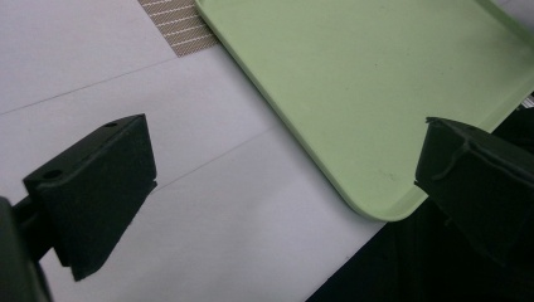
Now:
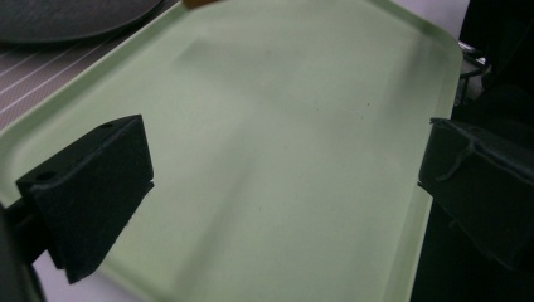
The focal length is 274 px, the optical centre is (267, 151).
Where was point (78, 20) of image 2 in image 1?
out of view
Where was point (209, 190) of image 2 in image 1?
[315, 64]
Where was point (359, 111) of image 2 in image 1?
[441, 69]
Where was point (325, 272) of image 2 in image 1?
[380, 145]
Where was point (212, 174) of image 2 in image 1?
[320, 56]
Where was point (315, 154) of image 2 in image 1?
[396, 78]
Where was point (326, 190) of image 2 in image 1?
[398, 102]
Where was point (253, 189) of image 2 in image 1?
[345, 77]
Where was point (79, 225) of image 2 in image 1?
on the gripper
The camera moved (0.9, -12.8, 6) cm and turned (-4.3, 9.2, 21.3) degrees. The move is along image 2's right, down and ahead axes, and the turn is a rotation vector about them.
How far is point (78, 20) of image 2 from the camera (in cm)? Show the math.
Match in image 1: out of view, so can't triangulate
Depth by eye ≈ 21.3 cm
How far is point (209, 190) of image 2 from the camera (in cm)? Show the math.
Match in image 1: (315, 64)
Lens distortion: small
Corrected for the turn = (315, 64) rotated by (4.3, -9.2, -21.3) degrees = (233, 38)
Disparity in y = 38 - 190 = -152 px
Pixels from centre = 38 - 151 = -113 px
Depth = (focal length * move down - pixels from centre * move ahead) / disparity = (274 * (-12.8) - (-113) * 6) / (-152) = (-3507.2 - (-678)) / (-152) = -2829.2 / (-152) = 18.6 cm
